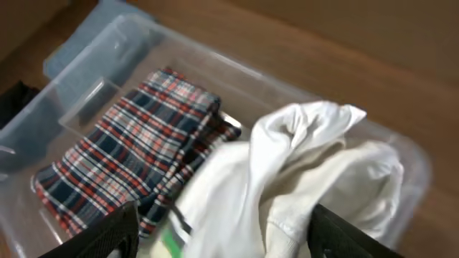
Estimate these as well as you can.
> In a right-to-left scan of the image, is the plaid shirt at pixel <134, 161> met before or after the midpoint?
after
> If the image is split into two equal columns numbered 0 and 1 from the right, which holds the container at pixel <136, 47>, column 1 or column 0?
column 1
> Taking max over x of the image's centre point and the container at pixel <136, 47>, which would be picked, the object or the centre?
the centre
